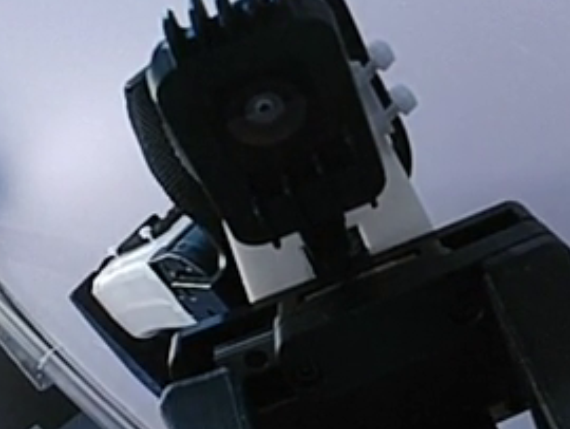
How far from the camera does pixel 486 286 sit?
152 mm

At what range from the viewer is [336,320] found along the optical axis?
157mm

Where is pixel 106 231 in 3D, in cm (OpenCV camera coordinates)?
(-22.0, 2.4, 87.0)

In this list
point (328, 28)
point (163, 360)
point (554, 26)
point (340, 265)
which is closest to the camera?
point (328, 28)

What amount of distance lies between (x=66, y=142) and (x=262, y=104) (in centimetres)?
78.7

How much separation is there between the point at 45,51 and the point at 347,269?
779mm

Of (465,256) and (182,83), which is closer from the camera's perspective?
(182,83)

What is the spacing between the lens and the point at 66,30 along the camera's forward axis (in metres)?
0.854

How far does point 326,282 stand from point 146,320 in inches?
12.13

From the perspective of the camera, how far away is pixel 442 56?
73.9 cm

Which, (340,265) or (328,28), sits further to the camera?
(340,265)

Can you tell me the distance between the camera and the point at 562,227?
729 mm

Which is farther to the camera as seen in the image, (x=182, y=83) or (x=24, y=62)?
(x=24, y=62)

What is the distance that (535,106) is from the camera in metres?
0.719

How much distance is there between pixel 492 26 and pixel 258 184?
64.5cm

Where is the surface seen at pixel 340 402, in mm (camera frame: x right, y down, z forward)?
(11, 41, 153)

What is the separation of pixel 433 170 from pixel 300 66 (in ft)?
2.115

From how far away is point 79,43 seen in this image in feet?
2.793

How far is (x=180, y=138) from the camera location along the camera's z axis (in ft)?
0.449

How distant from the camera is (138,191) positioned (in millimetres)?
852

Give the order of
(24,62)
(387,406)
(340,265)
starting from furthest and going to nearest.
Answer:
(24,62), (340,265), (387,406)

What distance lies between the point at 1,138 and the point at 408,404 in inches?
33.73

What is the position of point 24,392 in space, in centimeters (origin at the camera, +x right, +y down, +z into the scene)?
(-37.6, 25.3, 96.3)
